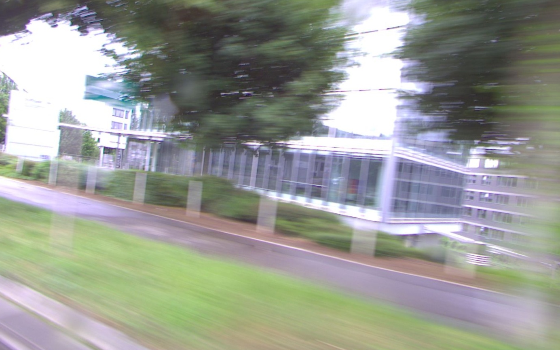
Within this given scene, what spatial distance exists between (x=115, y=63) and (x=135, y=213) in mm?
4875

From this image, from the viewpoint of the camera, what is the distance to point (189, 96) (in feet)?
34.1

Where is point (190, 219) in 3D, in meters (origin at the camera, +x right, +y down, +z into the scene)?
(-2.44, 1.17, 11.12)

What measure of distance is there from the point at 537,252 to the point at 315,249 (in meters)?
6.62

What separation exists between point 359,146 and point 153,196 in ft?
49.0

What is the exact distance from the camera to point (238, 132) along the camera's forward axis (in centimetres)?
1098

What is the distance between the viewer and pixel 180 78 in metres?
12.6

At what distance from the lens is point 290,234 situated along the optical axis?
32.2ft

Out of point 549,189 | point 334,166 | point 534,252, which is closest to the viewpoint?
point 534,252

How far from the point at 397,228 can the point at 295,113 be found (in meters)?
15.6

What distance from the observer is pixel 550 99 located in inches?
104

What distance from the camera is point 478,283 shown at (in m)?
6.89

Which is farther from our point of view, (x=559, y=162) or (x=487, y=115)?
(x=487, y=115)

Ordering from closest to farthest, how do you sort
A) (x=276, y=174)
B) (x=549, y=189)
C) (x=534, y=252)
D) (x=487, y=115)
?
(x=534, y=252) → (x=549, y=189) → (x=487, y=115) → (x=276, y=174)

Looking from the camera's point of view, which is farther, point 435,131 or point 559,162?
point 435,131

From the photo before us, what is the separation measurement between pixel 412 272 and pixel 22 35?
27.8ft

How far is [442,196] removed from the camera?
2894 cm

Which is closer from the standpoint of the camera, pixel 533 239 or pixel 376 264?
pixel 533 239

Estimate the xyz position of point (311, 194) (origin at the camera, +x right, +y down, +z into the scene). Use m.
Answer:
(2.16, 1.30, 27.00)

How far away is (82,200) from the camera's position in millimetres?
12698

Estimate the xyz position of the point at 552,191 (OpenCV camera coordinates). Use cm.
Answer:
(183, 11, 256)

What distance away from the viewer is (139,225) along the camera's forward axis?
929 centimetres

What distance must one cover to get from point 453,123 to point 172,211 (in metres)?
8.08
